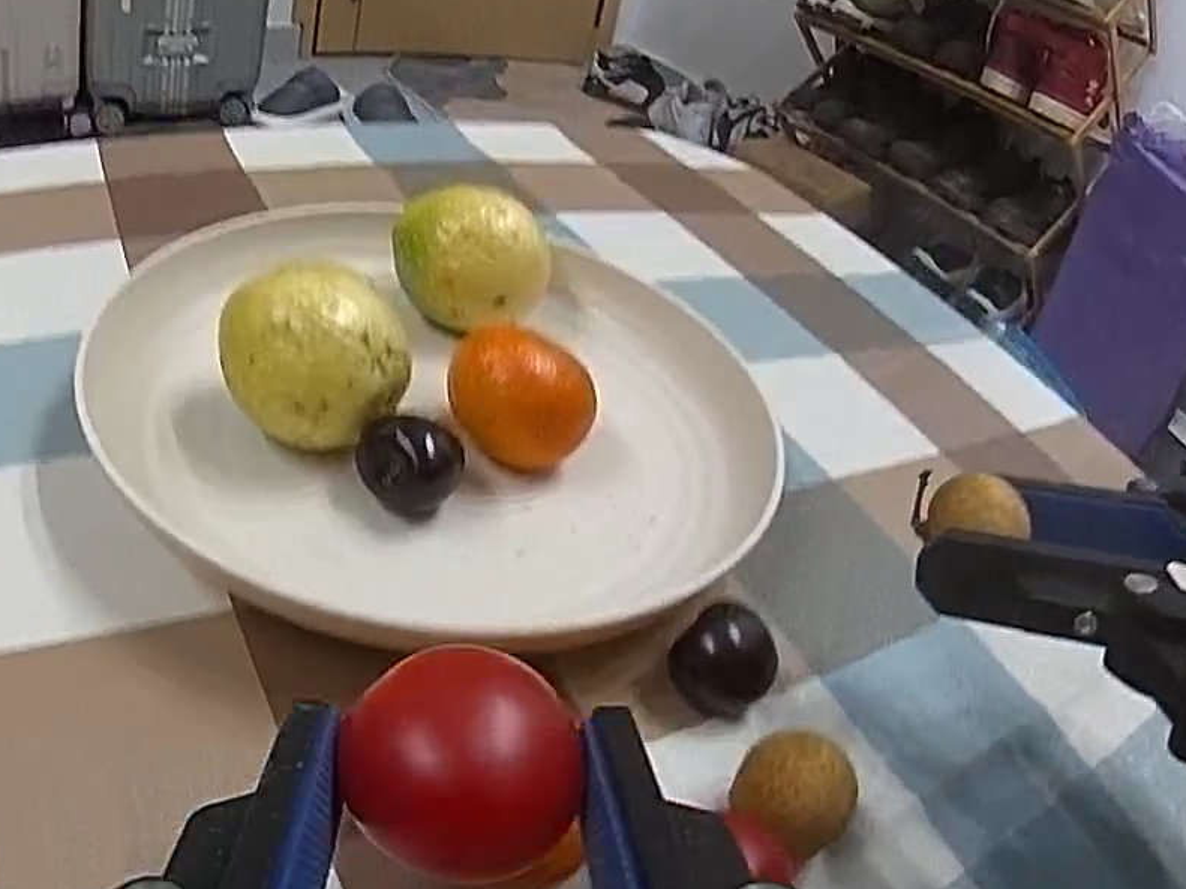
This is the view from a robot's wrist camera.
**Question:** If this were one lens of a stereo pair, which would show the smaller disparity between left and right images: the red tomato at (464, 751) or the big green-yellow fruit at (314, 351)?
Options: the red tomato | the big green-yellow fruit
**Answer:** the big green-yellow fruit

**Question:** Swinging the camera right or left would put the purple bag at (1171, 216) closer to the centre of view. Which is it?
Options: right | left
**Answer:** right

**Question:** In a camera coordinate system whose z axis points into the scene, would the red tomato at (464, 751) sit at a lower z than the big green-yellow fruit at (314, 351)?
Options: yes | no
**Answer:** yes

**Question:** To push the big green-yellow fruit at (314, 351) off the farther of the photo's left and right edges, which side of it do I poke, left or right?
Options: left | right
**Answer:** left

